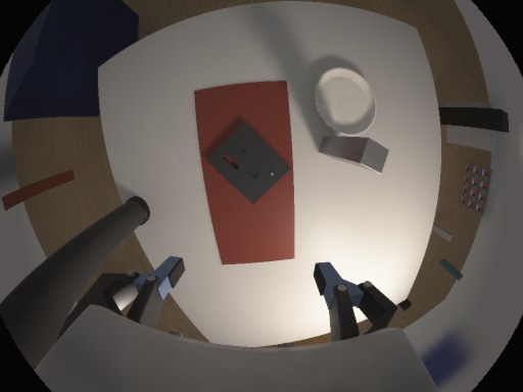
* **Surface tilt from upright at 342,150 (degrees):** 0 deg
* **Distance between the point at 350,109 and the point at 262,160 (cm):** 28cm
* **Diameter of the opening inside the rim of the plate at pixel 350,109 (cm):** 18cm
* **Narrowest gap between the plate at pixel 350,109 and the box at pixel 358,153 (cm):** 2cm
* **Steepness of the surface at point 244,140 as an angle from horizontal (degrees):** 0 deg
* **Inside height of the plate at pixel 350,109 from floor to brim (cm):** 2cm
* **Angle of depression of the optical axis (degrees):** 72 deg
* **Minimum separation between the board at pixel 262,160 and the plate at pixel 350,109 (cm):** 14cm
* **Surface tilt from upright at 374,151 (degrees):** 90 deg
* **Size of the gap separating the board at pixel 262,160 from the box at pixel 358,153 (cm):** 8cm
